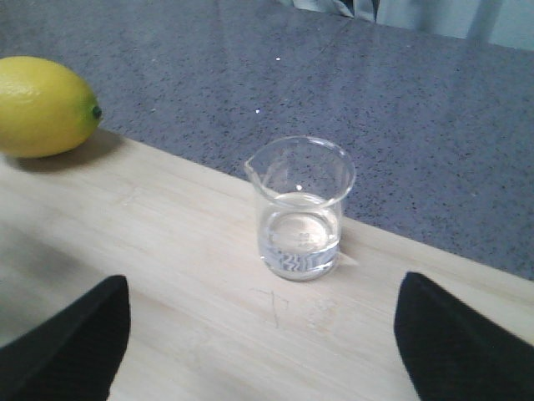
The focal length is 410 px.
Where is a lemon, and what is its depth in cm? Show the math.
Pixel: (51, 112)
Endpoints: (50, 61), (50, 154)
Apparent size = 154 - 61 = 93 px
Actual size ~ 5.9 cm
Distance = focal length * actual size / apparent size = 410 * 5.9 / 93 = 26.0 cm
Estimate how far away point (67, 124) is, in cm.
26.1
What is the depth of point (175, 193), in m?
0.262
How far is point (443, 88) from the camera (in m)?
0.391
